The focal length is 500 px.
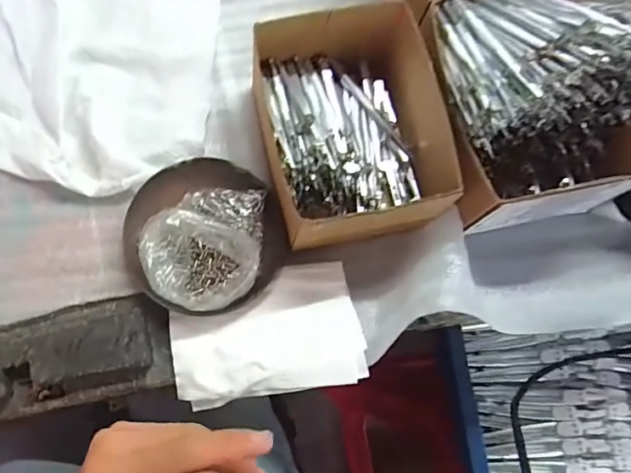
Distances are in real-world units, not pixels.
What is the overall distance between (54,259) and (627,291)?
424mm

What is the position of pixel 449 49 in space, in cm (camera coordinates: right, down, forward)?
(8.7, -12.5, 36.5)

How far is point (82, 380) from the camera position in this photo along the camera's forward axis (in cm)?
33.6

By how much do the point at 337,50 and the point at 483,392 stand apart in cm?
35.6

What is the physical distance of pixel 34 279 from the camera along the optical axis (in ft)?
1.141

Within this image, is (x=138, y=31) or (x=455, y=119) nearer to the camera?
(x=455, y=119)

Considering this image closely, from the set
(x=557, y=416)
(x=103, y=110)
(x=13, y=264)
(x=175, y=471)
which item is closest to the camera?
(x=175, y=471)

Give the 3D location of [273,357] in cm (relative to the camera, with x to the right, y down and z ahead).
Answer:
(-3.2, 8.9, 35.3)

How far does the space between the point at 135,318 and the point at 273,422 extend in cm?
16.2

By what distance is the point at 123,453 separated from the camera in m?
0.234

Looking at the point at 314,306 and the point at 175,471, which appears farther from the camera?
the point at 314,306

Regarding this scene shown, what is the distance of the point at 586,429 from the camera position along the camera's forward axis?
0.508 metres

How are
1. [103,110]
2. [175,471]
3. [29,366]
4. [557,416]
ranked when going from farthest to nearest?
1. [557,416]
2. [103,110]
3. [29,366]
4. [175,471]

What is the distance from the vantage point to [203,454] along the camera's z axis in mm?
229

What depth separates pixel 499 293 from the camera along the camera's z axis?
0.383 m

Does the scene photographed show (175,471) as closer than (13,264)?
Yes

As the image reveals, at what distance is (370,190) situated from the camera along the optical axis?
383 millimetres

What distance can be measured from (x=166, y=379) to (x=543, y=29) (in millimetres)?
346

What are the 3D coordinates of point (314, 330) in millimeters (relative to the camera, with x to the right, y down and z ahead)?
(-3, 70, 362)

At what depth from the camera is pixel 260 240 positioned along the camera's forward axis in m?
0.367

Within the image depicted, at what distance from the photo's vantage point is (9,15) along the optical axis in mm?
389

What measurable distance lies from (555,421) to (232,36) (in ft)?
1.538

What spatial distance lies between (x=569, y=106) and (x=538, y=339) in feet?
0.887
